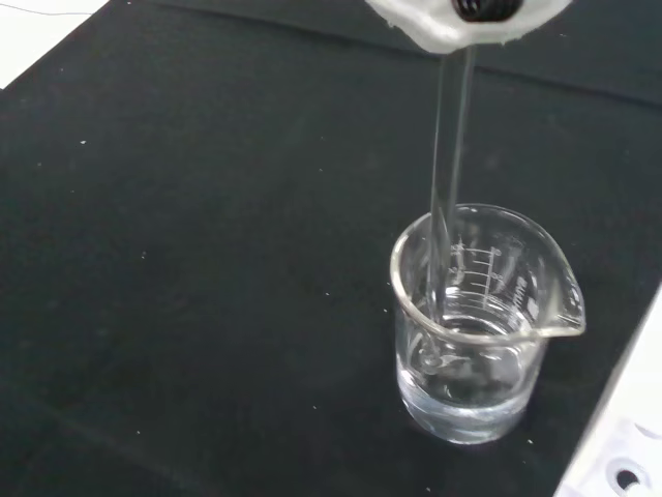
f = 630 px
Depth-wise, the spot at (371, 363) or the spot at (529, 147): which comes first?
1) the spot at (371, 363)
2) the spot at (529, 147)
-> 1)
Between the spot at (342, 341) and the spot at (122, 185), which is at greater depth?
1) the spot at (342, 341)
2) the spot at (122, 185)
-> 2)
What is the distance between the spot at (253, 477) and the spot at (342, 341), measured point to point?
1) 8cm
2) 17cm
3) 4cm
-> 1)
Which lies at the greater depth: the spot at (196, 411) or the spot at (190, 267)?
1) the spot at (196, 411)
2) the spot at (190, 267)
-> 2)
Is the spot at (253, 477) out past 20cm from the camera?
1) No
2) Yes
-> 2)
